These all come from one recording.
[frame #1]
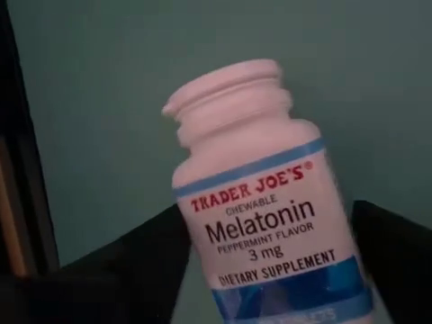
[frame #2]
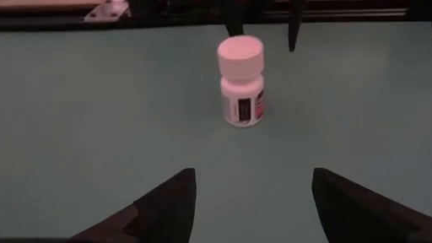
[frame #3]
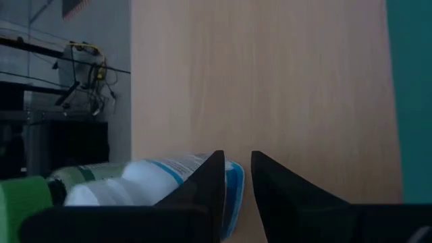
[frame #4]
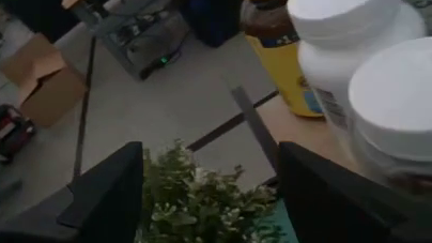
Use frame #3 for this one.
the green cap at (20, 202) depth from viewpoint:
96 millimeters
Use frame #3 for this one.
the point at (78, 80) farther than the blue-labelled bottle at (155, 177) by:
2458 millimeters
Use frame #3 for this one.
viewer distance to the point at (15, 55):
2671 millimeters
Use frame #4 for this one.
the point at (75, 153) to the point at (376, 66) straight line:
2563 millimeters
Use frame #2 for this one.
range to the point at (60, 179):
211 millimeters
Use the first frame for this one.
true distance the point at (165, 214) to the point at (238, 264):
30 millimeters
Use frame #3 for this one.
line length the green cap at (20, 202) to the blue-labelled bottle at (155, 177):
61 millimeters
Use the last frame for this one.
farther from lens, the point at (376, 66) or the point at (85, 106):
the point at (85, 106)
